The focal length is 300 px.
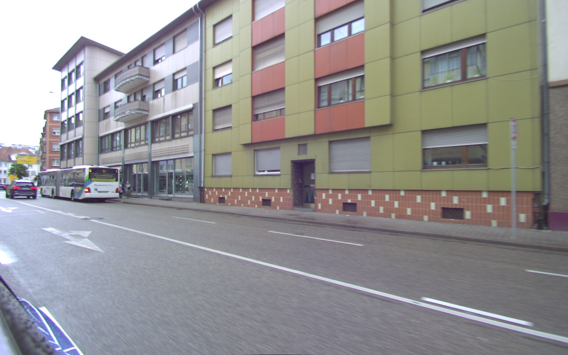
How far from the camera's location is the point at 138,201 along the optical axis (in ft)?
79.9

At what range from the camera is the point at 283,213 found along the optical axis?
48.4ft

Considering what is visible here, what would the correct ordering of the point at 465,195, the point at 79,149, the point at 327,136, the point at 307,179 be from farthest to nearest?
the point at 79,149 > the point at 307,179 > the point at 327,136 > the point at 465,195

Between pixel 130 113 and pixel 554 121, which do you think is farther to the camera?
pixel 130 113

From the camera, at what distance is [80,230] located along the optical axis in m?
9.01

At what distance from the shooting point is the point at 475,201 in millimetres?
10292

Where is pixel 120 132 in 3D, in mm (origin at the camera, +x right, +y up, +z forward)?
(-16934, 4537, 31476)

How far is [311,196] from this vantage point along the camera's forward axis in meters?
15.8

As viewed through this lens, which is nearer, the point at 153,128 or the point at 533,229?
the point at 533,229

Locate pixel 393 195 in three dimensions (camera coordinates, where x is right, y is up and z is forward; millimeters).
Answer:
(4692, -784, 12146)

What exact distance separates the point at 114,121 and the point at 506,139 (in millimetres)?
31271

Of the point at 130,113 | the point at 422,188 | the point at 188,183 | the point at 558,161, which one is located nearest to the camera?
the point at 558,161

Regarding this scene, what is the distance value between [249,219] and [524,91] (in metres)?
10.7

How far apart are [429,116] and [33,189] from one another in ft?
104

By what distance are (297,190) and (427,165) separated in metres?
6.64

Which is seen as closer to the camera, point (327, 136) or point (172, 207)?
point (327, 136)

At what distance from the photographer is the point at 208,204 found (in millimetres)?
20596

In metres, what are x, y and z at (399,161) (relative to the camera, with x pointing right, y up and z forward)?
(4.85, 0.57, 11.94)

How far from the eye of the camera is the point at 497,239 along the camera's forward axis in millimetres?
7884

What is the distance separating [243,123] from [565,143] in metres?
14.1

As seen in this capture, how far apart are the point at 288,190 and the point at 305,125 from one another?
11.5 feet

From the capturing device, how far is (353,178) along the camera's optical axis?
43.6 feet

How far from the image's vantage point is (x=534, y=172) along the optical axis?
9.21 meters
